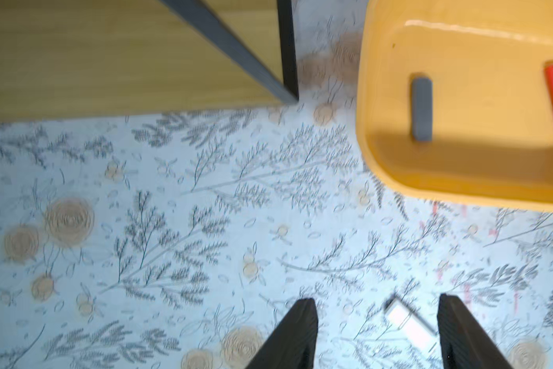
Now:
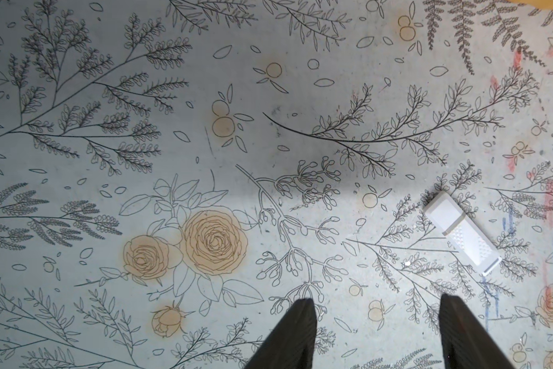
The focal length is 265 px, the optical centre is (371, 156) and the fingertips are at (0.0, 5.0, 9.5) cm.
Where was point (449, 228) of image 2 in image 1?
[402, 323]
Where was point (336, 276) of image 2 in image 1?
[328, 365]
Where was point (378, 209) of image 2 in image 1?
[354, 314]
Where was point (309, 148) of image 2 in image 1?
[306, 278]
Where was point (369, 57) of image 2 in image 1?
[342, 216]
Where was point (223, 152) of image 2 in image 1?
[250, 286]
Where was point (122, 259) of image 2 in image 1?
[180, 368]
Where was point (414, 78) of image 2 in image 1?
[371, 226]
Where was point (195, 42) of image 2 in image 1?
[232, 218]
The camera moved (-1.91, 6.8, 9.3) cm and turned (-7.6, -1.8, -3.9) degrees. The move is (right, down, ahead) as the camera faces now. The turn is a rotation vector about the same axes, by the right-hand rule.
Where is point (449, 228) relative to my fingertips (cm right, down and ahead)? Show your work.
Match in image 1: (402, 323)
Lens distortion: small, but non-square pixels can throw off triangulation
Estimated depth: about 15.0 cm
Right of the camera: about 4.4 cm
Down from the camera: about 3.8 cm
Offset = (right, down, depth) - fingertips = (4.4, 3.8, 15.0) - (0.0, 5.0, 9.5) = (4.4, -1.2, 5.5) cm
Between the fingers? no
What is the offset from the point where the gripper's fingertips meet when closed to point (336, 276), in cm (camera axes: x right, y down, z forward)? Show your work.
Match in image 1: (328, 365)
Lens distortion: small, but non-square pixels can throw off triangulation
Estimated depth: about 16.1 cm
Right of the camera: about -2.1 cm
Down from the camera: about 6.9 cm
Offset = (right, down, depth) - fingertips = (-2.1, 6.9, 16.1) - (0.0, 5.0, 9.5) = (-2.1, 1.9, 6.6) cm
Between the fingers? no
